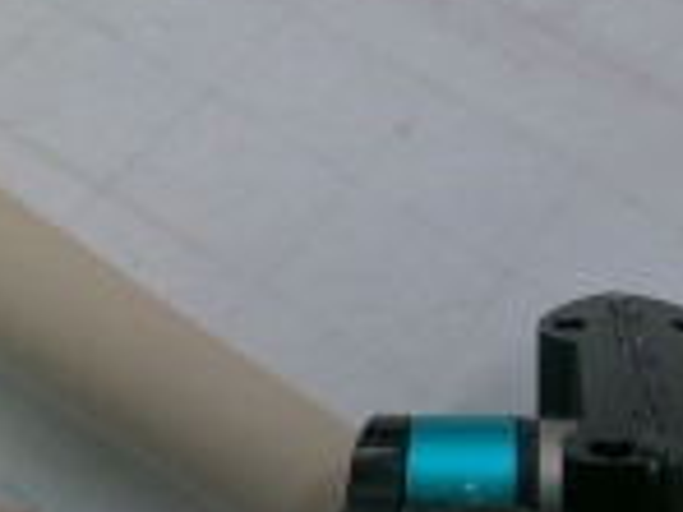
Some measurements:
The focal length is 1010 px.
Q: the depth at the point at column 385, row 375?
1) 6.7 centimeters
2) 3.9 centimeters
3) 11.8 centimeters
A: 3
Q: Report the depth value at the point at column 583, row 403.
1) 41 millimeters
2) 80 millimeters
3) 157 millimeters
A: 2
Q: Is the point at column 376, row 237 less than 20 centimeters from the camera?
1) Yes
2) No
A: 1
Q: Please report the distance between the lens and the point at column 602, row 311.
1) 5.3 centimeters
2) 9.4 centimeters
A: 2
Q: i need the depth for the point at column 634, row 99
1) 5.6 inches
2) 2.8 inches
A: 1
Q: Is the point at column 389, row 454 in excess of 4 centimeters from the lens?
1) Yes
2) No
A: 1
